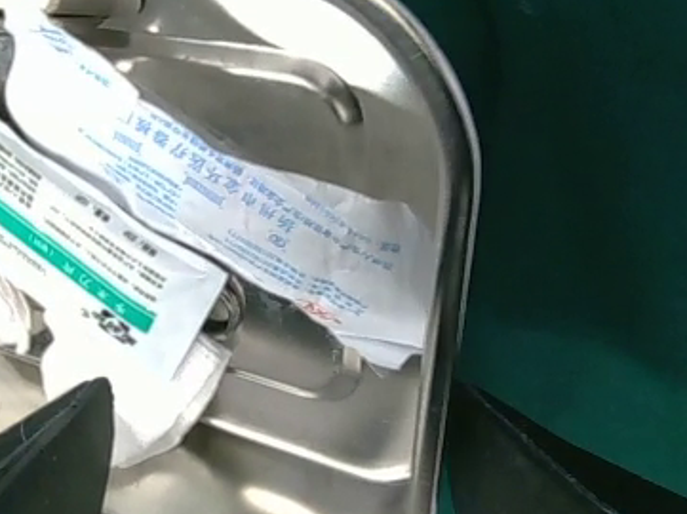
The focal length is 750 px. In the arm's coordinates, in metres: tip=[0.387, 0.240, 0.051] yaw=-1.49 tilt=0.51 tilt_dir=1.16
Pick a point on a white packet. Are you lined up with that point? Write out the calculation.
White packet: pixel (351, 256)
Going straight down, the gripper lands at: (351, 292)
Error right in the image ~ 0.005 m
Error up in the image ~ 0.022 m
Image right, in the arm's axes = (cos(yaw), sin(yaw)) = (cos(-1.49), sin(-1.49)) = (0.081, -0.997)
Image up, in the arm's axes = (-sin(yaw), cos(yaw)) = (0.997, 0.081)
Move = error right * image right + error up * image up = 0.005 * (0.081, -0.997) + 0.022 * (0.997, 0.081) = (0.022, -0.003) m
Target = tip + move = (0.387, 0.240) + (0.022, -0.003) = (0.409, 0.237) m
Distance to move = sqrt(0.022**2 + (-0.003)**2) = 0.022 m
Lined up (within 0.02 m)? 0.022 >= 0.02, so no
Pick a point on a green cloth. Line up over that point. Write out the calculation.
Green cloth: pixel (651, 10)
Going straight down, the gripper lands at: (351, 292)
Error right in the image ~ 0.048 m
Error up in the image ~ 0.072 m
Image right, in the arm's axes = (cos(yaw), sin(yaw)) = (cos(-1.49), sin(-1.49)) = (0.081, -0.997)
Image up, in the arm's axes = (-sin(yaw), cos(yaw)) = (0.997, 0.081)
Move = error right * image right + error up * image up = 0.048 * (0.081, -0.997) + 0.072 * (0.997, 0.081) = (0.076, -0.042) m
Target = tip + move = (0.387, 0.240) + (0.076, -0.042) = (0.463, 0.198) m
Distance to move = sqrt(0.076**2 + (-0.042)**2) = 0.087 m
Already lined up (within 0.02 m)? 0.087 >= 0.02, so no
